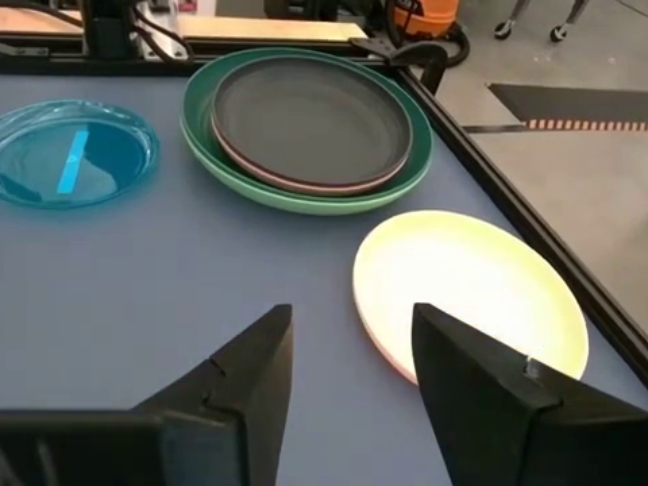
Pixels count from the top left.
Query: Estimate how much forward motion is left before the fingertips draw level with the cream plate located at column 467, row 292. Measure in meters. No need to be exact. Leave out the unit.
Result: 0.23
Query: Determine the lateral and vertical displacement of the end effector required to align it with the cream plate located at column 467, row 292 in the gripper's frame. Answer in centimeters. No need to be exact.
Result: right by 12 / down by 11
